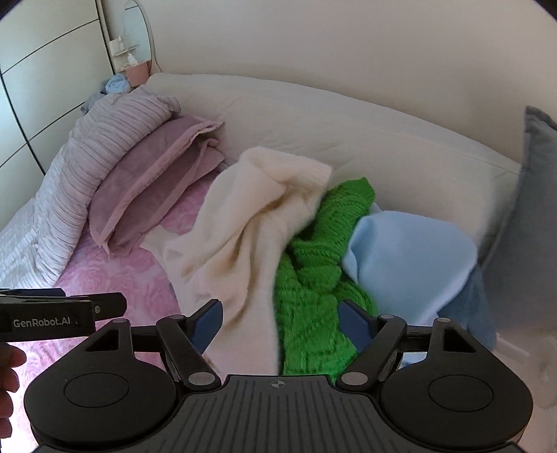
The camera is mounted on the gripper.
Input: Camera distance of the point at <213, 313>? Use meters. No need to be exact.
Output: That's 0.12m.
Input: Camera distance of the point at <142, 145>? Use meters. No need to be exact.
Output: That's 0.62m.
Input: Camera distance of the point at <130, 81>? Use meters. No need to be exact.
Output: That's 1.12m.
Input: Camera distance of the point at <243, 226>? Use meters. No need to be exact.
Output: That's 0.28m.
